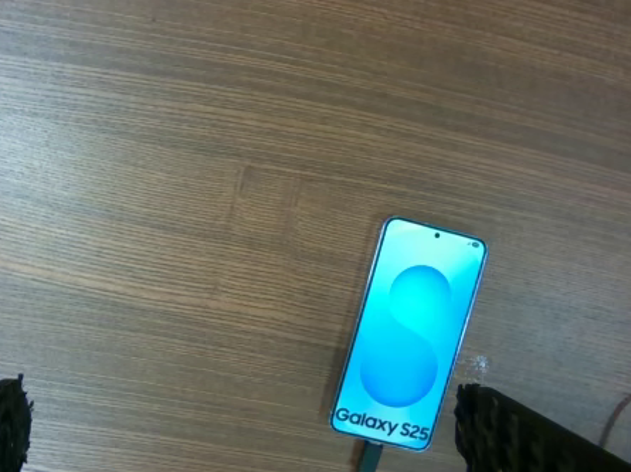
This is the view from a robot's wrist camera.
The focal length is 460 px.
* **the phone located at (428, 258) real-world length:** 14.5 centimeters
* **the phone located at (428, 258) aperture needed:** 7.0 centimeters
* **the phone located at (428, 258) depth estimate:** 29.6 centimeters
